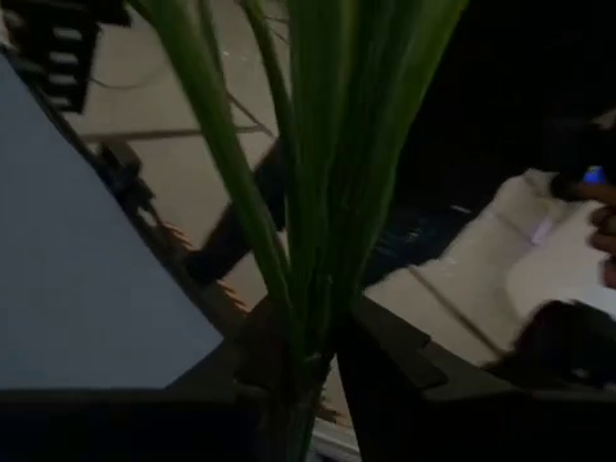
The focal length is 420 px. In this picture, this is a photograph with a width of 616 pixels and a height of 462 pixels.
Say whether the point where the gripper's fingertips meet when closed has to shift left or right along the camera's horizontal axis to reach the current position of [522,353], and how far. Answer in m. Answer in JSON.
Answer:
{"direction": "right", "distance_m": 0.219}

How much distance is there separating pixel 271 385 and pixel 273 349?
1.1cm

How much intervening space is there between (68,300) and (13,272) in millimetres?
52

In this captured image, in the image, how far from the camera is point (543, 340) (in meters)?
0.432

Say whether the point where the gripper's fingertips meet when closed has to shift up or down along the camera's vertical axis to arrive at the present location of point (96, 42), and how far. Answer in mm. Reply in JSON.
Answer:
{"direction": "up", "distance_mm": 379}

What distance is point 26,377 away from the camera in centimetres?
28.3

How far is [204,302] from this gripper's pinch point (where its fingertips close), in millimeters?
326

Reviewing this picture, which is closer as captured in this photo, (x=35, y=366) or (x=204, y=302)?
(x=35, y=366)

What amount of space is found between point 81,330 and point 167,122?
2148 mm

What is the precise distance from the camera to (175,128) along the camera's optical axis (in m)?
2.263

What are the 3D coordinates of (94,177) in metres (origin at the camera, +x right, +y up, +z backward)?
(-0.244, 0.061, -0.457)

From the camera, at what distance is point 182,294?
1.329ft

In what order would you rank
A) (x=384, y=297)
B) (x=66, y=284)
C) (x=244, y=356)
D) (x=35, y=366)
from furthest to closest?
(x=384, y=297)
(x=66, y=284)
(x=35, y=366)
(x=244, y=356)

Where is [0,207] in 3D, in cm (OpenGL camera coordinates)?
(-29.1, 2.3, -37.0)

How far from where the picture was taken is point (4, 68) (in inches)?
20.44

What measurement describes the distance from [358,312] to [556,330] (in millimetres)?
420

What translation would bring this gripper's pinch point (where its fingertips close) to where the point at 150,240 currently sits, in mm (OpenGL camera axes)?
(-170, 10, -323)

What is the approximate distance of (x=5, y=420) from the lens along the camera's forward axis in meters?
0.033

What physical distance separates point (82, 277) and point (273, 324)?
0.345 metres

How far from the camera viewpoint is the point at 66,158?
458 mm

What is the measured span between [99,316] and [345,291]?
12.73 inches

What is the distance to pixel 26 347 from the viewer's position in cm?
29.7

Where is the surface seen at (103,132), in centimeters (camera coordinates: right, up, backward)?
(-98.5, 47.3, -192.7)

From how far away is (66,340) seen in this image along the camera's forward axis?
31.5 cm

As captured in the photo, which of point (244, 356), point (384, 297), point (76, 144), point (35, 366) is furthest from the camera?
point (384, 297)

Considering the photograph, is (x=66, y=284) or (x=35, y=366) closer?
(x=35, y=366)
